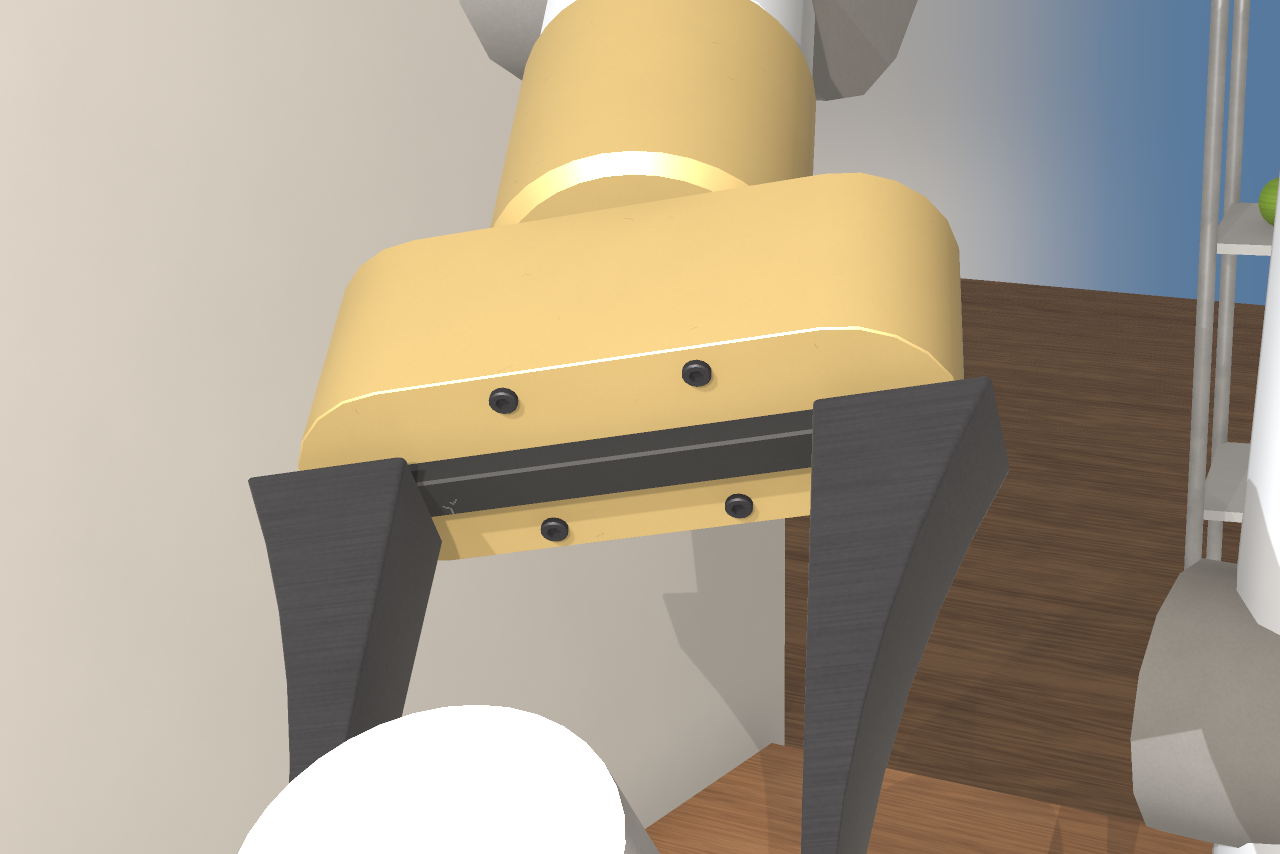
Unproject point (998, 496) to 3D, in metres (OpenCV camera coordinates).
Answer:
(0.595, 0.115, 3.685)

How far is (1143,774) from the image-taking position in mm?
588

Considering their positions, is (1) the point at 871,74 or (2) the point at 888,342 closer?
(2) the point at 888,342

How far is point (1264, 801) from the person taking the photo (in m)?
0.570

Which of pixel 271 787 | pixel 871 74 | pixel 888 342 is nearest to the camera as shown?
pixel 888 342

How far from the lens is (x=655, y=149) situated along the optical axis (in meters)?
0.399

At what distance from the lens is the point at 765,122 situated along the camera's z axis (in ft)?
1.377

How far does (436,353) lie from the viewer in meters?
0.385

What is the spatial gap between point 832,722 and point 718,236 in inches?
4.14

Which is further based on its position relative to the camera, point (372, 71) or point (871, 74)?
point (372, 71)

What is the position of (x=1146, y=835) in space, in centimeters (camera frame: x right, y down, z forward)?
(20.3, 16.4, 89.1)

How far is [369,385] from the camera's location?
383 mm

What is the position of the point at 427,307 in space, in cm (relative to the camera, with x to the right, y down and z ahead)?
(-3.8, -2.1, 39.6)

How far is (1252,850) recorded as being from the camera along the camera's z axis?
0.585m

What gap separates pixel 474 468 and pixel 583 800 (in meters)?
0.130

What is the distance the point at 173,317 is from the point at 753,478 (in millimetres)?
296

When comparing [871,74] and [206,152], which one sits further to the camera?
[206,152]

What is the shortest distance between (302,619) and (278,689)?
345 mm

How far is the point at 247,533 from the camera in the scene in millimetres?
675

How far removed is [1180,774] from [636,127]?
270 mm

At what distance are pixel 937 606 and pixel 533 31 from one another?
21.3 cm

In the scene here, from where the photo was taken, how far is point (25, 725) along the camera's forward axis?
23.89 inches

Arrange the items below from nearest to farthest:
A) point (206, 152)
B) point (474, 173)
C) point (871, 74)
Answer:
point (871, 74) → point (206, 152) → point (474, 173)
